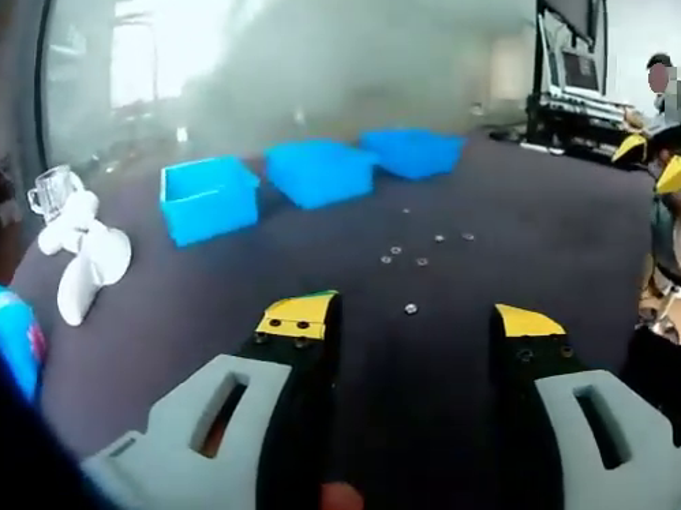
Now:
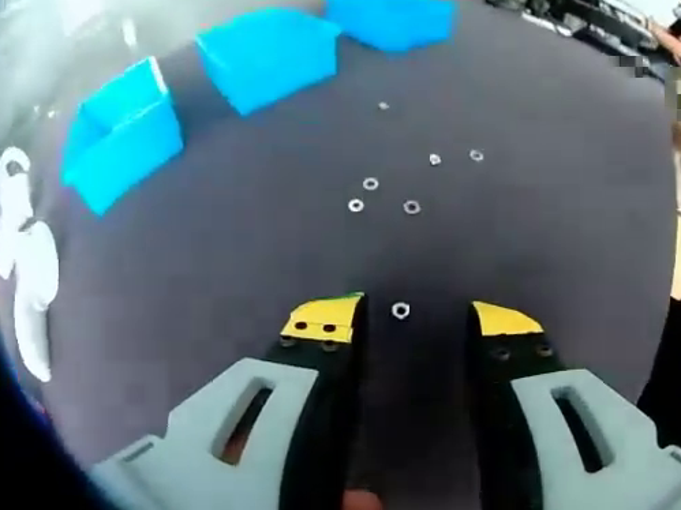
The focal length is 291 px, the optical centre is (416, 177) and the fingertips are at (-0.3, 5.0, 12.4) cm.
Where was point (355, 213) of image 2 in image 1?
[385, 264]
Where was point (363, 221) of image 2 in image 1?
[389, 271]
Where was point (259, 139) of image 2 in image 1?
[314, 225]
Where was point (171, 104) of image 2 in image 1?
[254, 187]
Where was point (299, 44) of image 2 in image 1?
[343, 162]
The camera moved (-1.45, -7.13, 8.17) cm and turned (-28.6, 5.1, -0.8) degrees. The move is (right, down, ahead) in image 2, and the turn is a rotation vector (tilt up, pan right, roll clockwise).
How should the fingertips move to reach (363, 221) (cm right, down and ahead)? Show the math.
In image 1: (389, 271)
Lens distortion: small
Corrected for the turn = (389, 271) rotated by (28.6, -5.1, 0.8) degrees = (363, 122)
Disparity in y = 122 − 221 = -99 px
Pixels from centre = 122 − 177 = -55 px
Depth = (focal length × move down − pixels from centre × move ahead) / disparity = (291 × (-7.13) − (-55) × 8.17) / (-99) = (-2074.83 − (-449.35)) / (-99) = -1625.48 / (-99) = 16.4 cm
Right of the camera = (x − centre x) × depth / focal length = (363 − 416) × 16.4 / 291 = -3.0 cm
Down from the camera = (y − centre y) × depth / focal length = (221 − 177) × 16.4 / 291 = 2.5 cm
From the fingertips = (right, down, depth) − fingertips = (-3.0, 2.5, 16.4) − (-0.3, 5.0, 12.4) = (-2.7, -2.5, 4.0) cm
Between the fingers? no
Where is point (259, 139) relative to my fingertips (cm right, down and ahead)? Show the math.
In image 1: (314, 225)
Lens distortion: too large to triangulate
Estimated depth ≈ 20.7 cm
Right of the camera ≈ -12.5 cm
Down from the camera ≈ -3.0 cm
From the fingertips = (right, down, depth) − fingertips = (-12.5, -3.0, 20.7) − (-0.3, 5.0, 12.4) = (-12.2, -8.0, 8.3) cm
Between the fingers? no
